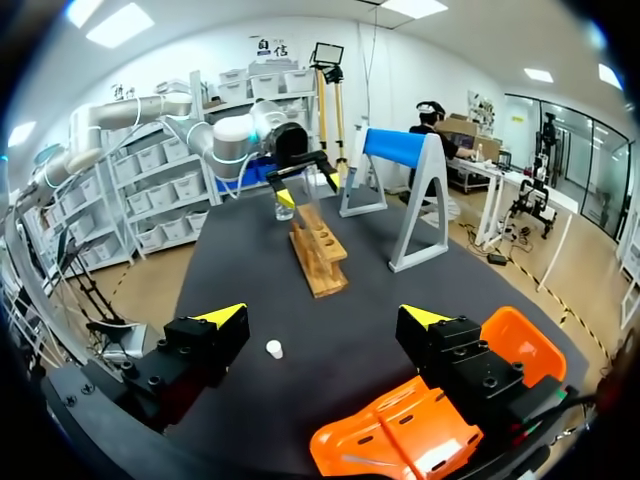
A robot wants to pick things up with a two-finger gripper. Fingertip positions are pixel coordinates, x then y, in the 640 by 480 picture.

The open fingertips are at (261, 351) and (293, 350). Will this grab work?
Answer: Yes

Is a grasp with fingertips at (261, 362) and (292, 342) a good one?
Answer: Yes

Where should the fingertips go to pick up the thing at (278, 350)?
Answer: [[265, 358], [288, 346]]

